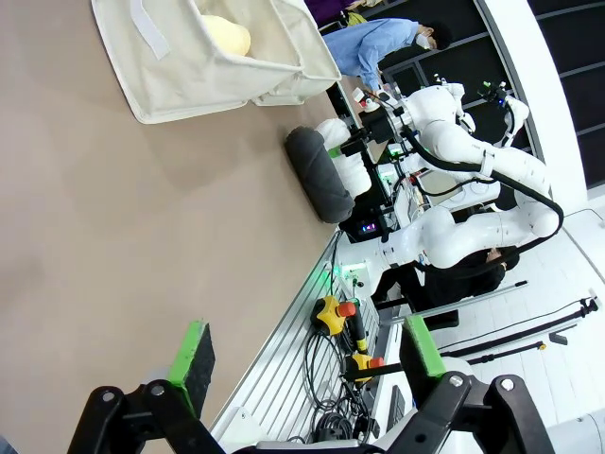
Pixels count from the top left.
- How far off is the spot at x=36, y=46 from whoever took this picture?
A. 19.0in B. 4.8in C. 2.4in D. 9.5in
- D.
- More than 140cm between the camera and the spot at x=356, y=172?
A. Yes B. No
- B.
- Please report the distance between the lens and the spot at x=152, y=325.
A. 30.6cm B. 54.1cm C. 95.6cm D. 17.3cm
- A.
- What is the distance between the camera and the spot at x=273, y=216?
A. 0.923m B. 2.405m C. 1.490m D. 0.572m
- D.
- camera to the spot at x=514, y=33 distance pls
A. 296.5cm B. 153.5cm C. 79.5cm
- A.
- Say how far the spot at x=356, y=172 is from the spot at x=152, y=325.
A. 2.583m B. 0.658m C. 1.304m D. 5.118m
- B.
